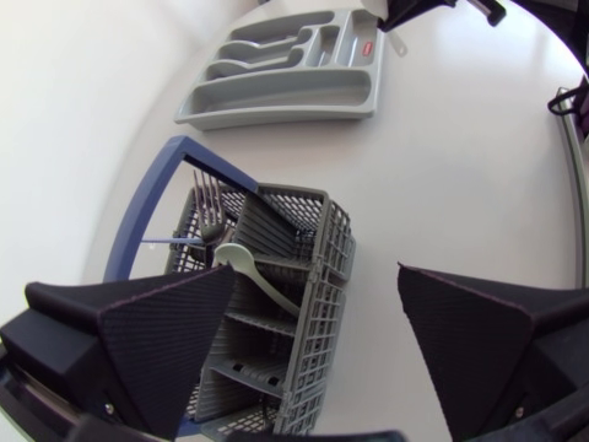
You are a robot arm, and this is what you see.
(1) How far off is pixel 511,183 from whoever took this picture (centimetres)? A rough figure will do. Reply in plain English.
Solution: As far as I can tell, pixel 511,183 is 25 centimetres from the camera.
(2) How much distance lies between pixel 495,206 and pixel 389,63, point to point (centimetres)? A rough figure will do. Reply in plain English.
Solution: The vector from pixel 495,206 to pixel 389,63 has a length of 28 centimetres.
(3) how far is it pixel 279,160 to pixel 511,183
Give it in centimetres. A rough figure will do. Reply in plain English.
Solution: The 3D distance between pixel 279,160 and pixel 511,183 comes to 31 centimetres.
